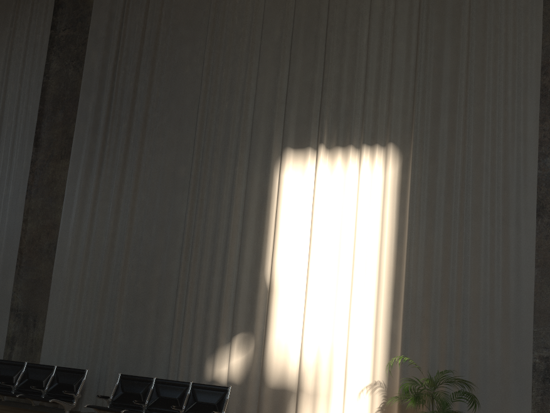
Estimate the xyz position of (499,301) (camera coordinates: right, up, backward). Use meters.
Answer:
(2.89, -1.22, -6.97)

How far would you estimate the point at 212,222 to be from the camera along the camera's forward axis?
882 centimetres

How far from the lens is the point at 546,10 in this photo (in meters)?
7.96

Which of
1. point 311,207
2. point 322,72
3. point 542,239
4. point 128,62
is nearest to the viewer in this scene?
point 542,239

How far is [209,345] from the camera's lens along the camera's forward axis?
8.24 metres

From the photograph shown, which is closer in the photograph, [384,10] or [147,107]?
[384,10]

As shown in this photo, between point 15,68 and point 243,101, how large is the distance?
5.14 metres

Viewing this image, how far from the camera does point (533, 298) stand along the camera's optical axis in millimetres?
6859

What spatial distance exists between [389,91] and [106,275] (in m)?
5.39

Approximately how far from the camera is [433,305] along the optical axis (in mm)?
7213

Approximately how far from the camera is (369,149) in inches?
322

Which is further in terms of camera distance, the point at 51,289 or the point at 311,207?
the point at 51,289

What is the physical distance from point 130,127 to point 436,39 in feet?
17.1

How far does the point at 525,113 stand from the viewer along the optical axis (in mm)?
7531

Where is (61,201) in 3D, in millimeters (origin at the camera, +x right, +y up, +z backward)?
(-3925, 86, -10259)

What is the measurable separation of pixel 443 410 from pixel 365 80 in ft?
15.9

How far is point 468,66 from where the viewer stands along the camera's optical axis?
7.94 meters

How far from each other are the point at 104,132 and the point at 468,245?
21.2ft

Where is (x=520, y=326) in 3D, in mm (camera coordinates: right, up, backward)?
(3111, -1502, -6806)

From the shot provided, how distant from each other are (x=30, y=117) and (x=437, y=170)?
25.1 feet

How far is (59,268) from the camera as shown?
381 inches

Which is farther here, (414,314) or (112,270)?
(112,270)

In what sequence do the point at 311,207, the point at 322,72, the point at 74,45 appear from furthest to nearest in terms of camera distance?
1. the point at 74,45
2. the point at 322,72
3. the point at 311,207
